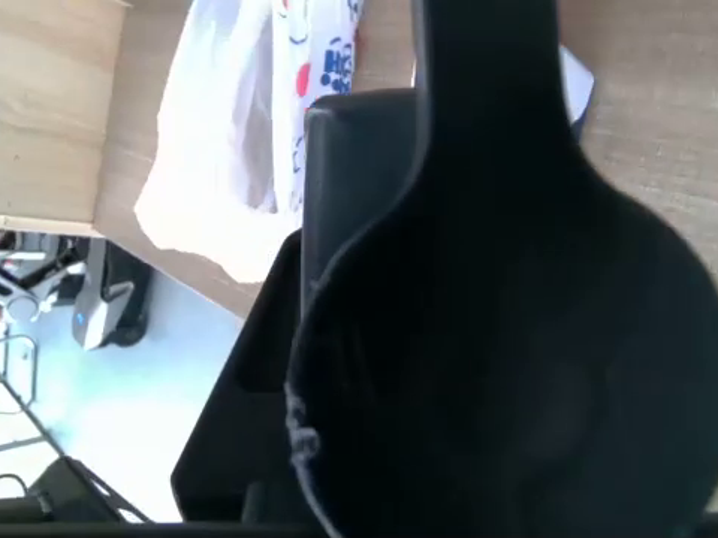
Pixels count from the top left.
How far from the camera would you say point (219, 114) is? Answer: The depth of point (219, 114) is 48.5 centimeters.
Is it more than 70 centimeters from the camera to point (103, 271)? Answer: Yes
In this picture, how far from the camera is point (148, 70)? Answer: The depth of point (148, 70) is 65.0 centimeters.
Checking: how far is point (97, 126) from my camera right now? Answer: Relative to the camera, point (97, 126) sits at a depth of 69.8 centimeters.
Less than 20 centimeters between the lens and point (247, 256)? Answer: No
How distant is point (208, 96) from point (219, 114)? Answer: The Euclidean distance from point (219, 114) to point (208, 96) measures 2.0 centimeters.
